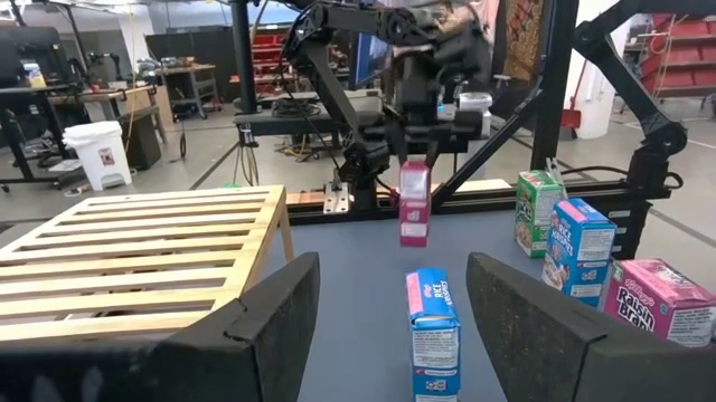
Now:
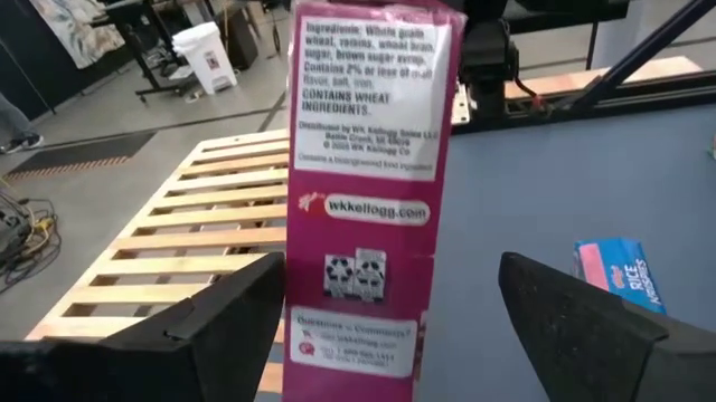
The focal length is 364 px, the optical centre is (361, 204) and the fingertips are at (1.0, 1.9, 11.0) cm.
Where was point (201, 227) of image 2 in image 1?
[76, 260]
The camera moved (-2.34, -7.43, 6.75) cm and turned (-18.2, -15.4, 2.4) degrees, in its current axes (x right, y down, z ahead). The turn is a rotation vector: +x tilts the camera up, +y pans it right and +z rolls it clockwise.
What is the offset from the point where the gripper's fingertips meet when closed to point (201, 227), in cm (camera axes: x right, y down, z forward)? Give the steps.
Match in image 1: (76, 260)
Lens distortion: small
Without the rotation = (76, 260) rotated by (18.2, 15.4, -2.4) degrees = (210, 151)
Shift in y = 151 − 227 = -76 px
Pixels from centre = 151 − 204 = -53 px
Depth = (focal length × move down − pixels from centre × move ahead) ÷ shift = (364 × (-7.43) − (-53) × 6.75) ÷ (-76) = (-2704.52 − (-357.75)) ÷ (-76) = -2346.77 ÷ (-76) = 30.9 cm
Right of the camera = (x − centre x) × depth ÷ focal length = (201 − 361) × 30.9 ÷ 364 = -13.6 cm
Down from the camera = (y − centre y) × depth ÷ focal length = (227 − 204) × 30.9 ÷ 364 = 2.0 cm
Offset = (right, down, depth) − fingertips = (-13.6, 2.0, 30.9) − (1.0, 1.9, 11.0) = (-14.6, 0.1, 19.9) cm
Would closing now pinch that exact spot? no
